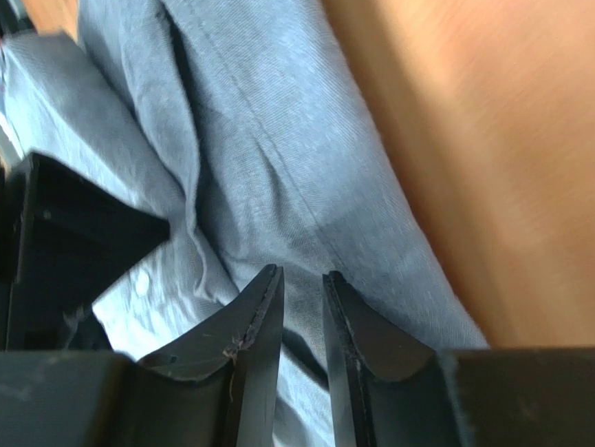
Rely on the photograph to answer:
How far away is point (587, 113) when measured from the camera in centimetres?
7.0

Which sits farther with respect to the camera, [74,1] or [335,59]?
[74,1]

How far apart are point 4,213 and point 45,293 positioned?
0.106ft

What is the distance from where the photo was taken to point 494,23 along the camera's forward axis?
7.6cm

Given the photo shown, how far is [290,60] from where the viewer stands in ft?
0.38

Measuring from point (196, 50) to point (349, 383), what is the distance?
4.53 inches

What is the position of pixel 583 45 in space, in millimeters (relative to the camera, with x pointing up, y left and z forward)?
(27, -44, 66)

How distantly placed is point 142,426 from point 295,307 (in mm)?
119

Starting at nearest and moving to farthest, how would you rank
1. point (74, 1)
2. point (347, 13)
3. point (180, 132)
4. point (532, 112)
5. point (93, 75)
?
point (532, 112) → point (347, 13) → point (180, 132) → point (93, 75) → point (74, 1)

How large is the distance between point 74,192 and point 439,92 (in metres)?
0.15

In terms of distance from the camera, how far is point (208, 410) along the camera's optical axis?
51 mm

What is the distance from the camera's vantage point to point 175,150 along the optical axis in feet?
0.56

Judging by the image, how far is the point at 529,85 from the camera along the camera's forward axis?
0.07 meters

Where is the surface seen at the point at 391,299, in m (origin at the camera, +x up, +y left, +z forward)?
(-0.021, -0.026, 0.120)

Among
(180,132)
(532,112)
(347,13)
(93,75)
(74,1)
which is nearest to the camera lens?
(532,112)

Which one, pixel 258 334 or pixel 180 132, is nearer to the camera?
pixel 258 334

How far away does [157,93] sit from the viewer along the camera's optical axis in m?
0.16

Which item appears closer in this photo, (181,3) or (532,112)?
(532,112)

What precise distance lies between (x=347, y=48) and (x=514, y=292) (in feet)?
0.22

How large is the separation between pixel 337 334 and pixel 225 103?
0.09 m

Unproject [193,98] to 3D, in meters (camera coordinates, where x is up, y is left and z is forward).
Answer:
(0.044, 0.037, 0.157)

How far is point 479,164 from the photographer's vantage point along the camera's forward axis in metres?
0.09

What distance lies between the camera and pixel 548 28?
69 mm
